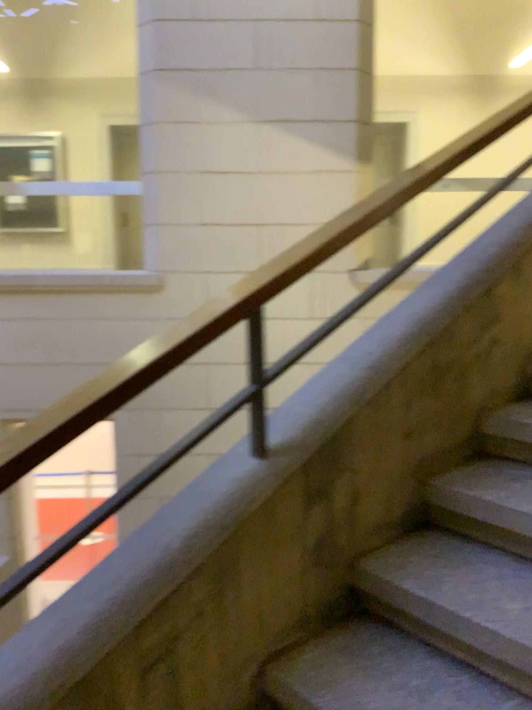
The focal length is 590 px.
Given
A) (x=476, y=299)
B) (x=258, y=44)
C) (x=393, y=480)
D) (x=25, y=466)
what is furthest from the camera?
(x=258, y=44)

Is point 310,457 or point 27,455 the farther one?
point 310,457

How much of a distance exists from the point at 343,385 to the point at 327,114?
12.1ft

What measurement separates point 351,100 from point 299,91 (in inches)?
16.9

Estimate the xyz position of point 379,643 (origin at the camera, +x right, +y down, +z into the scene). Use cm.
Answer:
(29, 75, 151)

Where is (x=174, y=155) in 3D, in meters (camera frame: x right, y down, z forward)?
(-0.74, -1.58, 4.89)

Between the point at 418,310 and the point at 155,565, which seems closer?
the point at 155,565

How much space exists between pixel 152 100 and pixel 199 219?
1.02 meters

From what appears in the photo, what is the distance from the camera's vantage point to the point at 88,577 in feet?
4.47

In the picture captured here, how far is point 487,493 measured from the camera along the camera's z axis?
5.61 feet

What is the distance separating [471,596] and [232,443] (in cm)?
72

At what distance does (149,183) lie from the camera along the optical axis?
16.2 ft

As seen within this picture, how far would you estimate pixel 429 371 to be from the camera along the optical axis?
71.1 inches

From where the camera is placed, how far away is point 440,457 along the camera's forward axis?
1.88 metres

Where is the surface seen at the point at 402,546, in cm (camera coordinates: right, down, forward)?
(39, 57, 171)

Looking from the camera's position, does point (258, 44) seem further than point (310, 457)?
Yes

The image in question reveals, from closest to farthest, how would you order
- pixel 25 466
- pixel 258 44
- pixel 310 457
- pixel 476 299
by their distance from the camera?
pixel 25 466 → pixel 310 457 → pixel 476 299 → pixel 258 44

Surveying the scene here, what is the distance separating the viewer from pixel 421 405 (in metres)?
1.79

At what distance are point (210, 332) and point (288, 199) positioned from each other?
378cm

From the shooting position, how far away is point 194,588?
130 cm

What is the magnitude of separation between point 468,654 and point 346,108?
432cm

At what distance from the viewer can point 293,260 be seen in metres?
1.48

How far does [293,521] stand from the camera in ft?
4.86
